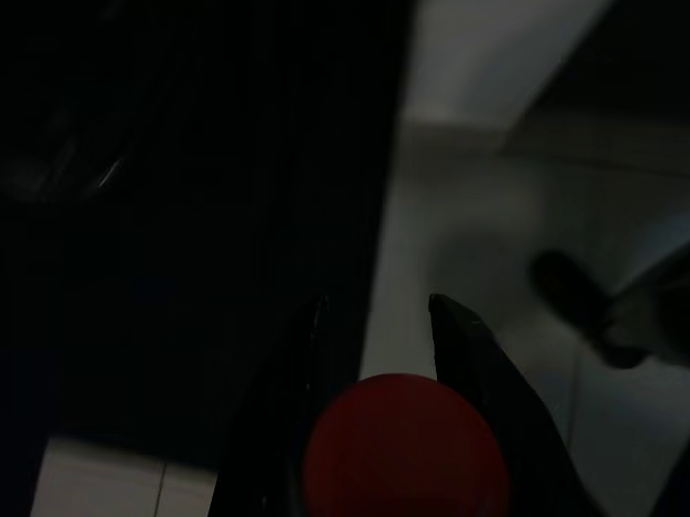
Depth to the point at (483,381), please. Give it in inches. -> It's about 2.9 in away.
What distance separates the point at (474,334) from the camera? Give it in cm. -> Somewhere near 8.6 cm.
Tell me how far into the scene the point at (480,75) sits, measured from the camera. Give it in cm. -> 52.1 cm, roughly.
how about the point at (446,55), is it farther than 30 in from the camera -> No.
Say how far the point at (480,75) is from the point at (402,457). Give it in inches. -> It's about 21.3 in.
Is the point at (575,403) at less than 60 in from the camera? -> Yes.
